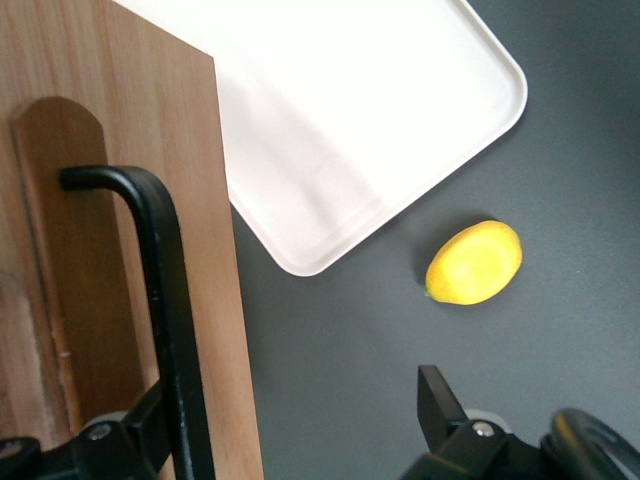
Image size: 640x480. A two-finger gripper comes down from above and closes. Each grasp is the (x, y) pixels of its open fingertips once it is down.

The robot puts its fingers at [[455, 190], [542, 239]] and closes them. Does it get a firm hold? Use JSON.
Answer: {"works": false, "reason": "slips"}

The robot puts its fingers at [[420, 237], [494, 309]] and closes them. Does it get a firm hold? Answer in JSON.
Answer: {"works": true}

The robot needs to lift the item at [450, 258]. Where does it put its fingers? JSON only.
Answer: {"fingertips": [[436, 233], [504, 291]]}

